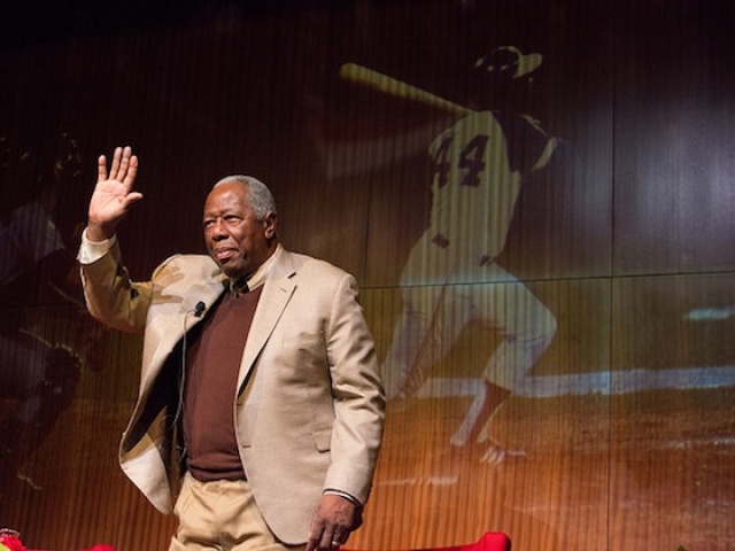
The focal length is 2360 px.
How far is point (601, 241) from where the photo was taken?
9.15m

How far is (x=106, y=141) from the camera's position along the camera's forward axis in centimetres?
1107

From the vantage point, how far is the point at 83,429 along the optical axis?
10.4 metres

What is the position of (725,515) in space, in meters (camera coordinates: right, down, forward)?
(1.27, 0.85, 8.37)

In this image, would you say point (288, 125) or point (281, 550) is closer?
point (281, 550)

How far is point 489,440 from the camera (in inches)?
357

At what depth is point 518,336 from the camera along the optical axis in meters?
9.19

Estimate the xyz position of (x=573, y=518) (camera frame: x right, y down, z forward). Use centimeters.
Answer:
(76, 90, 873)

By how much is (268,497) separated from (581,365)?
14.2 ft

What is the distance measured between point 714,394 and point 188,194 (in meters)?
3.03

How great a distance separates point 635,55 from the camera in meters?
9.44

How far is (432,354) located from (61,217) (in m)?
2.40

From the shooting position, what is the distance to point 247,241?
17.5ft

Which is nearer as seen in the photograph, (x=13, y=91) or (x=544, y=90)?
(x=544, y=90)

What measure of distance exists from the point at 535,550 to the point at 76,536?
2.32m

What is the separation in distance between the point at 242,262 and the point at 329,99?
5099 millimetres

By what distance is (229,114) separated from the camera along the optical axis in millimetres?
10719

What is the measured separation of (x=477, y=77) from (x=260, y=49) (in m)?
1.36

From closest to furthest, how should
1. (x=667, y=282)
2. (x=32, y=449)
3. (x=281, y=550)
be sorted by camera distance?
(x=281, y=550) → (x=667, y=282) → (x=32, y=449)

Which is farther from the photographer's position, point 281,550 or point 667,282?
point 667,282

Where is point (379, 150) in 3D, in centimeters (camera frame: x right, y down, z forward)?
(5, -53, 1002)

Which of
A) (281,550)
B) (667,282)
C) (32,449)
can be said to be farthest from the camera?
(32,449)

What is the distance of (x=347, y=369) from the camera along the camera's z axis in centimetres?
498
